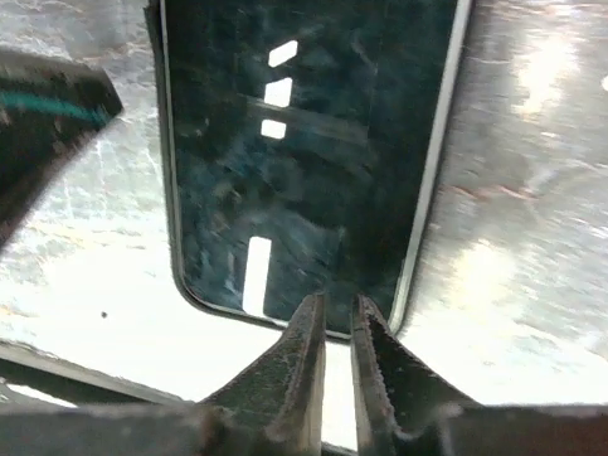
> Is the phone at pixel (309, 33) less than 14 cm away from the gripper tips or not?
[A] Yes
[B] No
A
